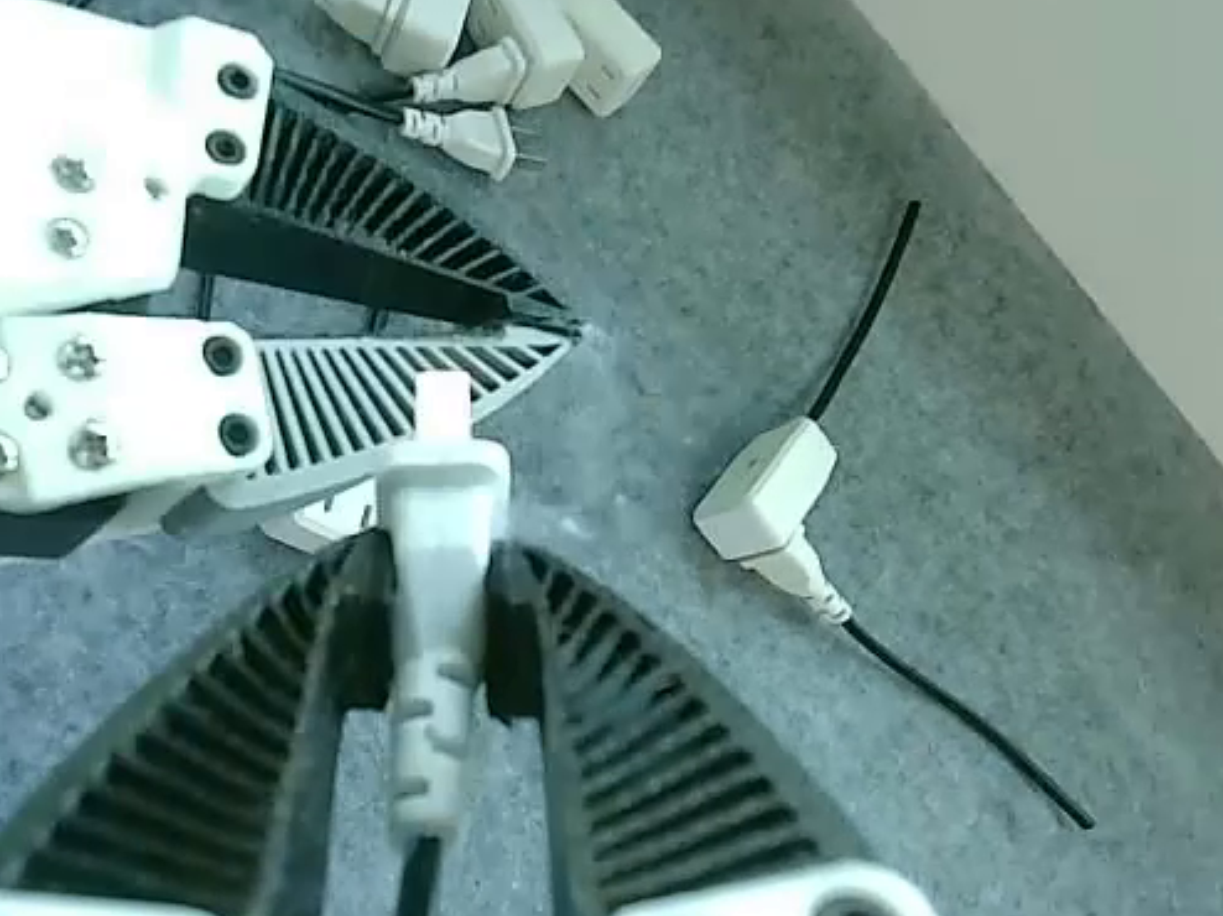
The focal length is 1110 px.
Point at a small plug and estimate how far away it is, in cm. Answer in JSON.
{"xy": [479, 134], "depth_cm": 35.6}
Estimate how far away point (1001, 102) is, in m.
0.483
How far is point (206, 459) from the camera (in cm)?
13.9
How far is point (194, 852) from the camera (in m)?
0.080
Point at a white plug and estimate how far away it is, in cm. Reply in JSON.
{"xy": [412, 23], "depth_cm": 34.3}
